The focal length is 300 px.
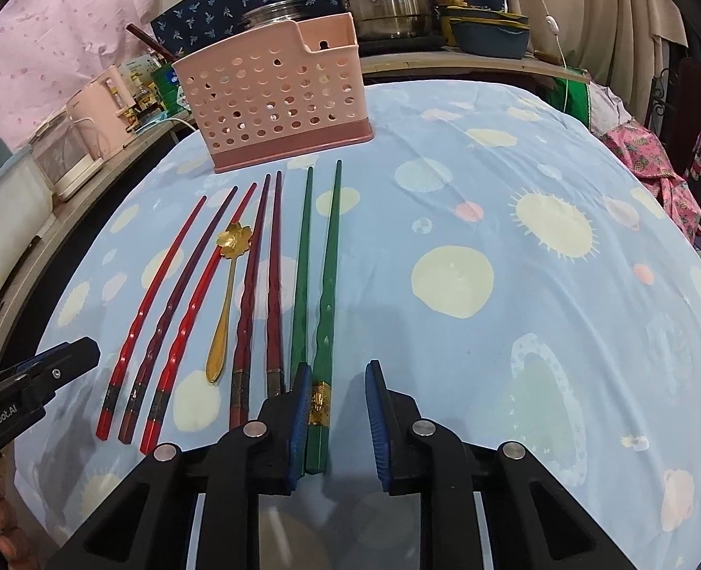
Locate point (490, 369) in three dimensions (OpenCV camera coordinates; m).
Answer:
(0.063, 0.037, 0.119)

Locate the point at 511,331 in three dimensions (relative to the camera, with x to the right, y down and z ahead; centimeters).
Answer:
(7.8, 2.2, 12.7)

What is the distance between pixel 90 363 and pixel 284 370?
121mm

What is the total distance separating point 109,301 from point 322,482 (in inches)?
9.45

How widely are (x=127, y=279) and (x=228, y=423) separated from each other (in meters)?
0.19

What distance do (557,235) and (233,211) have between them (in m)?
0.25

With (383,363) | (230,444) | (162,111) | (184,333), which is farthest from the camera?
(162,111)

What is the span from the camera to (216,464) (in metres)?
0.06

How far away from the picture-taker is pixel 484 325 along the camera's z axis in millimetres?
133

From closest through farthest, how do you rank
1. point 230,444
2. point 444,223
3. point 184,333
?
point 230,444 < point 184,333 < point 444,223

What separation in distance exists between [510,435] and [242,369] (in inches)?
5.02

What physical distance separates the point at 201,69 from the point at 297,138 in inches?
5.09

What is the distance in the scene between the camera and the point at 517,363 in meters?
0.12

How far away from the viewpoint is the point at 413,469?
6.4 centimetres

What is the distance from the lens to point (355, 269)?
0.558ft

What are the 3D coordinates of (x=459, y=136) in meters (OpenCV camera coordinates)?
(0.110, -0.151, 0.261)

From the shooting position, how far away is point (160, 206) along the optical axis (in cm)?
29.2

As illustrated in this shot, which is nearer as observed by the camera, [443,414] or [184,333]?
[443,414]

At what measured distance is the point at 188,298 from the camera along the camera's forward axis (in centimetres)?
18.4

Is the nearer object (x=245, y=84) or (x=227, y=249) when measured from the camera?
(x=227, y=249)

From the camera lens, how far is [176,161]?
0.38m

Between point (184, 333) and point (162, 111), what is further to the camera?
point (162, 111)

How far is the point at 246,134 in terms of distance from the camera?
0.27m
